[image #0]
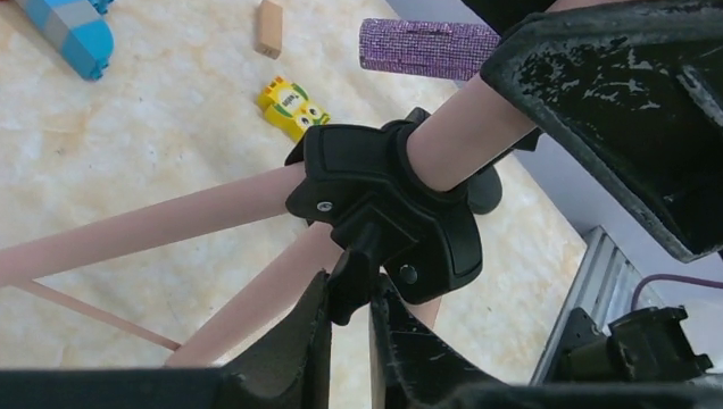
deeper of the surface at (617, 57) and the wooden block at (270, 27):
wooden block at (270, 27)
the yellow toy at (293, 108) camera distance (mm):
503
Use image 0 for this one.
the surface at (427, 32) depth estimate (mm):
350
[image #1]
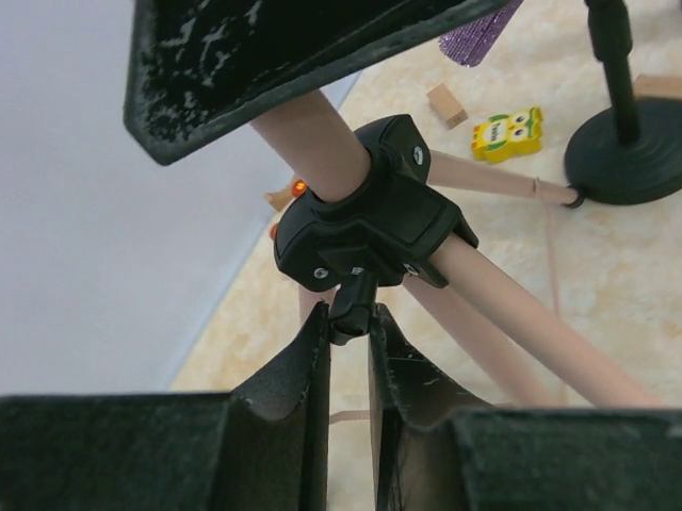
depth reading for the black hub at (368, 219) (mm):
120
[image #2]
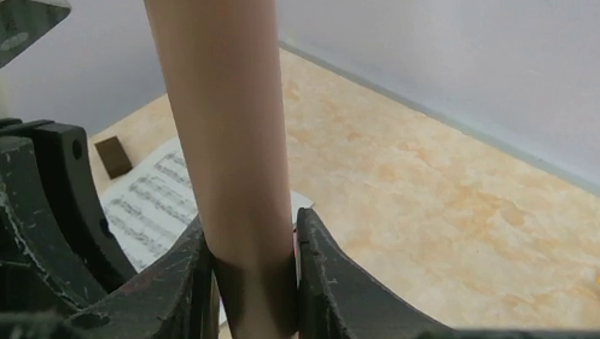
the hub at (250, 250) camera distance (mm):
110
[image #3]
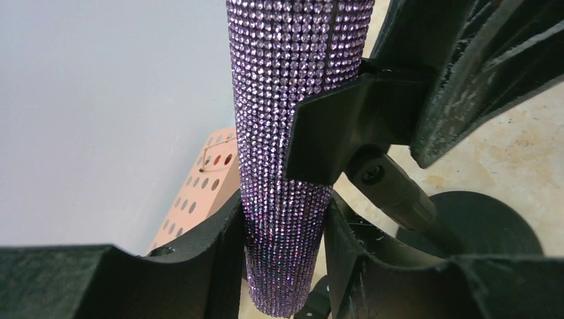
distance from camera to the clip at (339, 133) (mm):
88
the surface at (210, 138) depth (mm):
569
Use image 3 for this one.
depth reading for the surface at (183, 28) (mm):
578
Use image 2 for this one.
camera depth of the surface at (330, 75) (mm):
746
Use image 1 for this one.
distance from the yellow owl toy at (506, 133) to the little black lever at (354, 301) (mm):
405
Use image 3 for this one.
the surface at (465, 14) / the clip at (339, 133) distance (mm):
55
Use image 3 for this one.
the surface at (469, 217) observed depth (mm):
244
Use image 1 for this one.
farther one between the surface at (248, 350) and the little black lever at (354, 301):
surface at (248, 350)
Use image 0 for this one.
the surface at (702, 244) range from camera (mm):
120
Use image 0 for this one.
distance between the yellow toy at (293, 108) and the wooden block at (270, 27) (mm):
118
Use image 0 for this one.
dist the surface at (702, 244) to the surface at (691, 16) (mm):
62
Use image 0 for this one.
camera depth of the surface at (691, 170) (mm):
114
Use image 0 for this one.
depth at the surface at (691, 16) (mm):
83
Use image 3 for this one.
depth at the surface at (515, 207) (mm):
239
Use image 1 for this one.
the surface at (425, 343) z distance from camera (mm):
411
